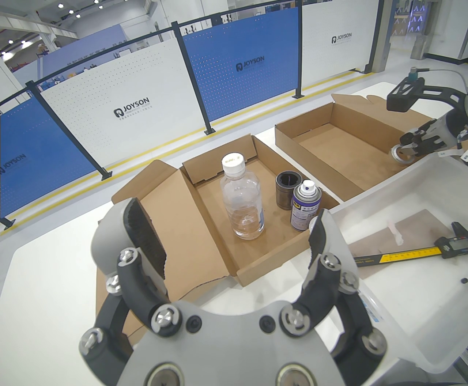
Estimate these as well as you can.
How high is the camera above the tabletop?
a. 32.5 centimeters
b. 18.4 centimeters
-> a
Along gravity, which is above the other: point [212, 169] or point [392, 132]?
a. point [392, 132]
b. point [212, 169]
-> a
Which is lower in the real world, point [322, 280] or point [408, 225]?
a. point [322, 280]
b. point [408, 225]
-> b
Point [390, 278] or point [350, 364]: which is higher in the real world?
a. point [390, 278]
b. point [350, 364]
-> b
